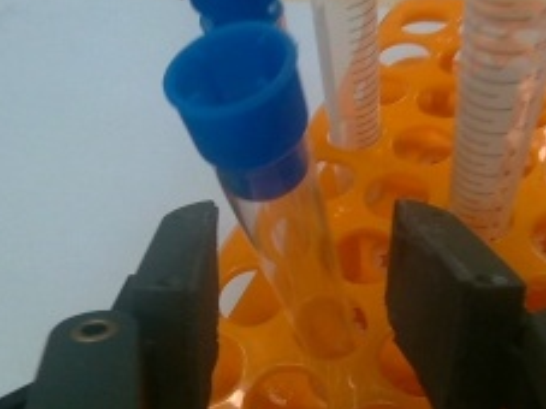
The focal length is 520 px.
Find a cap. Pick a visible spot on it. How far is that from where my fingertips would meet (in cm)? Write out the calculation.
Where the fingertips would meet: pixel (307, 290), depth ≈ 11.2 cm
Cap: pixel (234, 87), depth ≈ 6.7 cm
Forward = object depth − fingertip depth = 6.7 − 11.2 = -4.5 cm
Right of the fingertips ≈ -1.3 cm
Down from the fingertips ≈ -2.9 cm
Distance = √(forward² + right² + down²) = √((-4.5)² + (-1.3)² + (-2.9)²) = 5.5 cm
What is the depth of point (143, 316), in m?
0.076
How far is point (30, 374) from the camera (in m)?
0.192
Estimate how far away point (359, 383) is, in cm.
11.7
